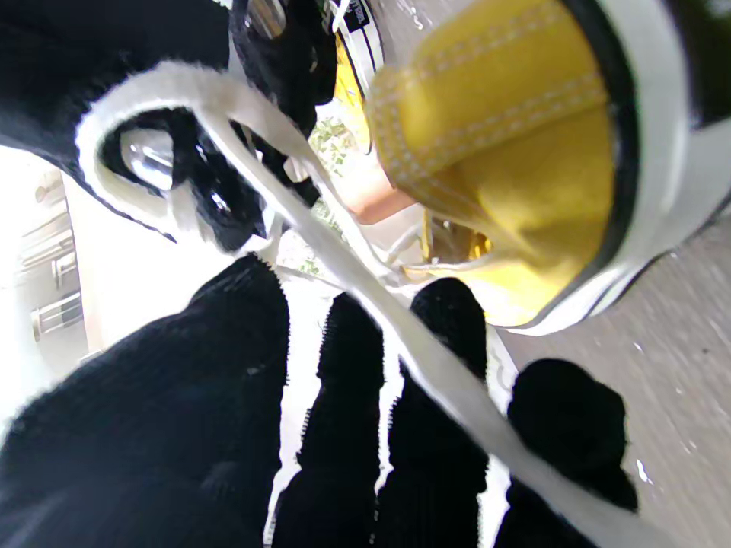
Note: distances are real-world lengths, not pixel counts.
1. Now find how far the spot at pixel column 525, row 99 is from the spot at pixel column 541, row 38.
0.010 metres.
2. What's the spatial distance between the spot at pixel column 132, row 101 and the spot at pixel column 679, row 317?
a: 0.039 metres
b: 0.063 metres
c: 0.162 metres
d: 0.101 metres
c
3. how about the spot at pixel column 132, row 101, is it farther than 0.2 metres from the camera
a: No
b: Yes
a
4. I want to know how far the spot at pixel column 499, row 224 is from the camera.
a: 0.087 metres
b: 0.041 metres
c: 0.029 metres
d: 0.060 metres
a
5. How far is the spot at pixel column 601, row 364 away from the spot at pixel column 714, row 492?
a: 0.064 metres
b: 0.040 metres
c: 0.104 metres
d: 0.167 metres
a
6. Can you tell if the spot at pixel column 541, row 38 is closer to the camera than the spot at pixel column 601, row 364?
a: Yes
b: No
a
